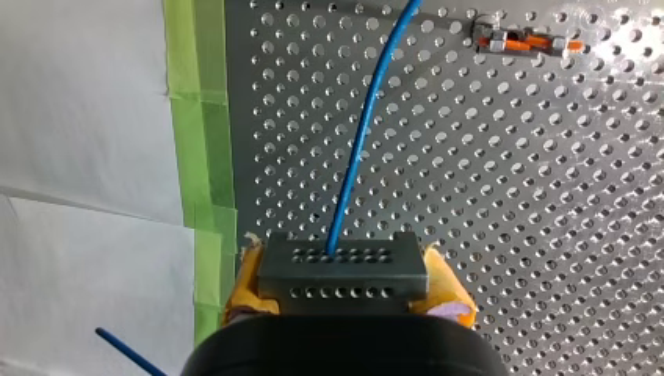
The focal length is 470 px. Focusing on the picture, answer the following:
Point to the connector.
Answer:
[342,274]

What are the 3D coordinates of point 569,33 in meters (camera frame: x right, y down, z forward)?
(0.163, -0.116, 0.328)

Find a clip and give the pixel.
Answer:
(526,41)

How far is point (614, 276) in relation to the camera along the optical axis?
38.8 cm

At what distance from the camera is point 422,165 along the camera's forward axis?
379 mm

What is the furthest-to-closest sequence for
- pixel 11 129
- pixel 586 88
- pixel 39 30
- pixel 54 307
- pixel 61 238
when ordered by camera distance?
pixel 54 307 > pixel 61 238 > pixel 11 129 > pixel 39 30 > pixel 586 88

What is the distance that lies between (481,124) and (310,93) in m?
0.13

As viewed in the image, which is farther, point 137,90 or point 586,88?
point 137,90

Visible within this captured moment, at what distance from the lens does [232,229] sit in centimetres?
43.0

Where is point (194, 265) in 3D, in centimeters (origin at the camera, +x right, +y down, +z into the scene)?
(-13.3, 6.2, 45.2)

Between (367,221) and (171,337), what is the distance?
0.820ft

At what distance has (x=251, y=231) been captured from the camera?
428 mm

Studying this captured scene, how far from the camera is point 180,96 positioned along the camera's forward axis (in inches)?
15.41

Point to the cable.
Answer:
[360, 141]

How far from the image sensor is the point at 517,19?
331 mm

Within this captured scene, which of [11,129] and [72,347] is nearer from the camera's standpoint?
[11,129]

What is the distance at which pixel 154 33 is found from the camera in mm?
377

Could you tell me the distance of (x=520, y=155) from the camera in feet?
1.19

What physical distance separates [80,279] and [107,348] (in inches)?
3.45

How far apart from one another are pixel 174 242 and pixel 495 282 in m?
0.29
